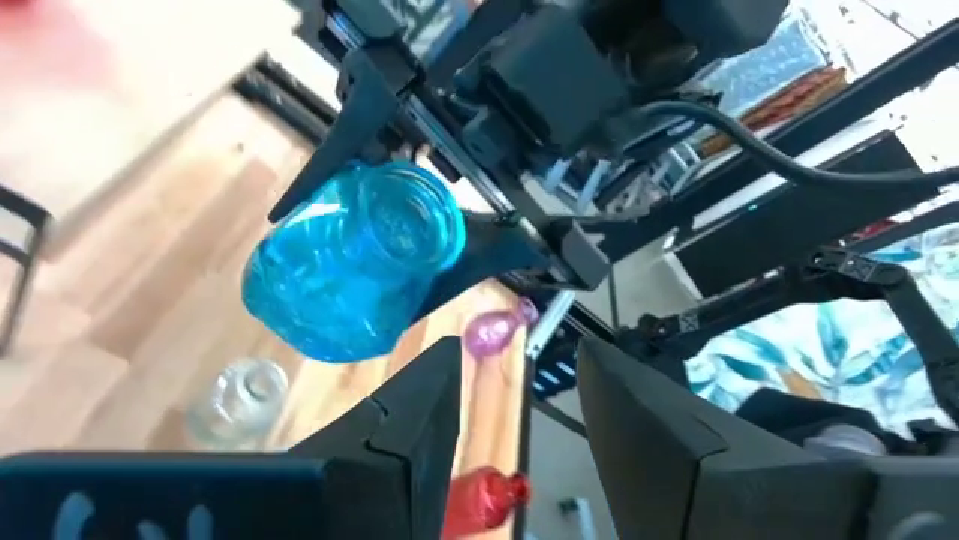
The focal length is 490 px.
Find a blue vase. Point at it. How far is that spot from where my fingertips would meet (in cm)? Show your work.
Where the fingertips would meet: at (527, 359), depth ≈ 11.0 cm
Blue vase: at (351, 257), depth ≈ 18.6 cm
Forward = object depth - fingertip depth = 18.6 - 11.0 = 7.6 cm
Right of the fingertips ≈ -6.0 cm
Down from the fingertips ≈ -2.6 cm
Distance = √(forward² + right² + down²) = √(7.6² + (-6.0)² + (-2.6)²) = 10.0 cm
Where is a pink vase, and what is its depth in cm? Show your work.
Location: (495, 324)
Edges: (494, 310), (507, 344)
Size in the image = √((507 - 494)² + (344 - 310)²) = 36 px
Real size ≈ 5.0 cm
Distance = focal length × real size / size in the image = 490 × 5.0 / 36 = 68.1 cm
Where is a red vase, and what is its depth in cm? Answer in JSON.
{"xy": [487, 492], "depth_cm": 46.5}
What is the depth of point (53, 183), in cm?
29.1
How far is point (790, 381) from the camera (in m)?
2.030
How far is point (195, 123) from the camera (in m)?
0.560
